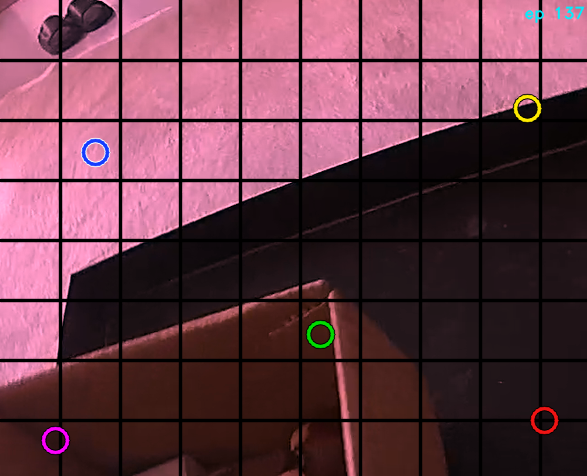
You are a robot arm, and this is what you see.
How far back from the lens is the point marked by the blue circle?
515 millimetres.
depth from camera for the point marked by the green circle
203 millimetres.
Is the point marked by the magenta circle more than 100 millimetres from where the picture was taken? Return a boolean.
True
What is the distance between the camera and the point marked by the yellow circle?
292 millimetres.
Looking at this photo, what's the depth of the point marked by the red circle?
232 millimetres.
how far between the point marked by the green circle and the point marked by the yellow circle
159 millimetres.
